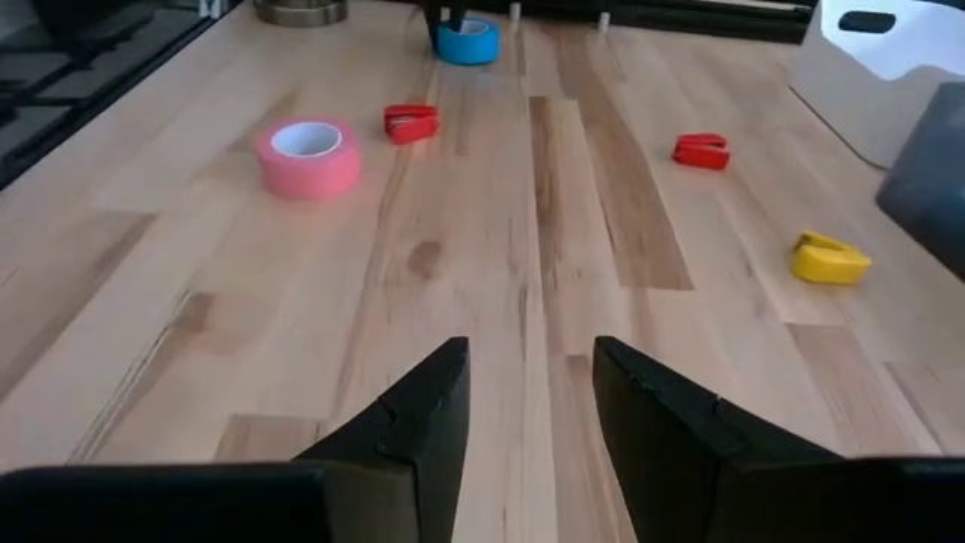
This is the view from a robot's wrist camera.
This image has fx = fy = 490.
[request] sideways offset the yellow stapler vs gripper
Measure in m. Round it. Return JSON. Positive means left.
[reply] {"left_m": -0.19}
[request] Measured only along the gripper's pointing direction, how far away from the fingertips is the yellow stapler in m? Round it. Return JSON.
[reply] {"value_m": 0.17}
